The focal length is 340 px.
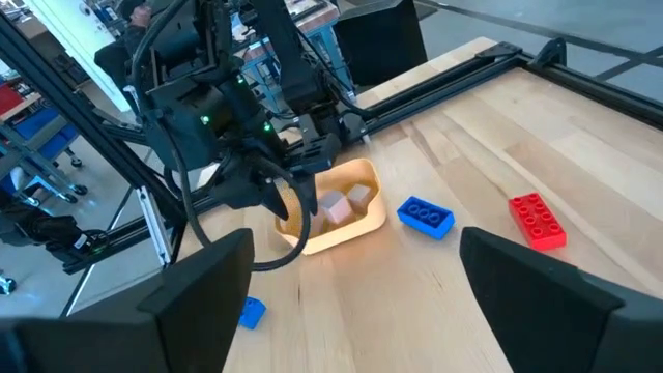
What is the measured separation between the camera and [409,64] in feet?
7.901

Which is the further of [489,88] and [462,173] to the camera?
[489,88]

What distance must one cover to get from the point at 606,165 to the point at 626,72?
6.210ft

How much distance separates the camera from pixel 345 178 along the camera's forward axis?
0.500m

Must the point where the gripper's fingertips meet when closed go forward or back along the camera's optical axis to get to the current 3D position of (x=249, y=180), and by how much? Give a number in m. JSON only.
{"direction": "forward", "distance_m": 0.230}

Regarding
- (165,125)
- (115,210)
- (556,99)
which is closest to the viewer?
(165,125)

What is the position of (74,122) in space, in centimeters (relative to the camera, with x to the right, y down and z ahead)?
(-41.3, -9.9, 53.6)

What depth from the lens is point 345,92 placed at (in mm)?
644

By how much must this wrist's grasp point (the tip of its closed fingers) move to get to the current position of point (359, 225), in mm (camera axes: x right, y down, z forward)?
(29, 35, 329)

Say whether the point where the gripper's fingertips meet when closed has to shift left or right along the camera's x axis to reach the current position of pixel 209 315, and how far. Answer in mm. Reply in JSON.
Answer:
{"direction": "left", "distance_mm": 37}

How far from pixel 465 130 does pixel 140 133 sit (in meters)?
0.549

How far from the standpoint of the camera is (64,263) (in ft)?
2.258

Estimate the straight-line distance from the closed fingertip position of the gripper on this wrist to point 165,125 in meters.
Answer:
0.251

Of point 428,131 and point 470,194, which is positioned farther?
point 428,131

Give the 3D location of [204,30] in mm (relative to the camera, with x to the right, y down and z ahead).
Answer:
(-116, -142, 308)

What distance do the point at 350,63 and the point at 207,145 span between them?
251.3 centimetres

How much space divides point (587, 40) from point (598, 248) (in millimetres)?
2384

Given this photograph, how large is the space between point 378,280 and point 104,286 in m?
2.386

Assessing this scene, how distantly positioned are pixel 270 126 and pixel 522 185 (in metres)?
0.315

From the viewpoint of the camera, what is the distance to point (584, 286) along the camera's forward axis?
0.066 metres

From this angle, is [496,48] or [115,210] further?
[115,210]

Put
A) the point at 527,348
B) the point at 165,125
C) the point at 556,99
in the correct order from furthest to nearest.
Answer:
the point at 556,99
the point at 165,125
the point at 527,348

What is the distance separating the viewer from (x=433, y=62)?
0.749 meters

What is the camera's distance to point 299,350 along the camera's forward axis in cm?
37.0

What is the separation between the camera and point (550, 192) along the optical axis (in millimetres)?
391

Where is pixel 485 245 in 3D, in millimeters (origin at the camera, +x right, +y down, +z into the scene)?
(43, 17, 93)

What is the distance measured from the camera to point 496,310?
8.8 cm
